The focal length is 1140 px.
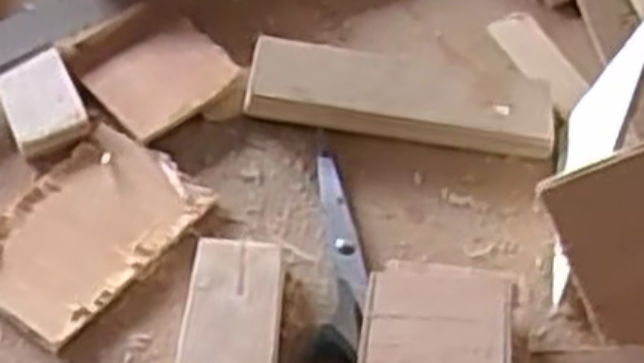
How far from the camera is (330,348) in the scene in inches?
18.51

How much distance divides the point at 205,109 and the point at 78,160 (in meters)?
0.06

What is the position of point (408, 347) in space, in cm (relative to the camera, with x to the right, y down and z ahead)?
(3.4, 6.5, 45.0)

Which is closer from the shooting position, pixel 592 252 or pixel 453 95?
pixel 592 252

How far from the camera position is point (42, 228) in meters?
0.49

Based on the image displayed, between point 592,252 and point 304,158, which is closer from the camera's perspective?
point 592,252

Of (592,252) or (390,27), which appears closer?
(592,252)

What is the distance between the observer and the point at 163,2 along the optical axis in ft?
1.81

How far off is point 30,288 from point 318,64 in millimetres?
163

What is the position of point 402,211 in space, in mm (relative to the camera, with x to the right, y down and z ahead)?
(36, 13, 511)

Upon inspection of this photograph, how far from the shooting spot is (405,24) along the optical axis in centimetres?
57.0

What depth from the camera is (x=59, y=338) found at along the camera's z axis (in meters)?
0.47

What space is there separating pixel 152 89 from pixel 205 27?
0.05 m

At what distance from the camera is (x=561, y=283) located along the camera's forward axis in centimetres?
48.0

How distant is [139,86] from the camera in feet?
1.75

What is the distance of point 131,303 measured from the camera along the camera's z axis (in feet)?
1.57

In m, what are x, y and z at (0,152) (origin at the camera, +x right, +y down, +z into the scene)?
(-0.144, -0.013, 0.513)

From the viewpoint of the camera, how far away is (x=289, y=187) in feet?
1.69

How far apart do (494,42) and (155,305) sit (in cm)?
21.5

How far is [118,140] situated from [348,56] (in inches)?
4.43

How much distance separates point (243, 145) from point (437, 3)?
0.13m
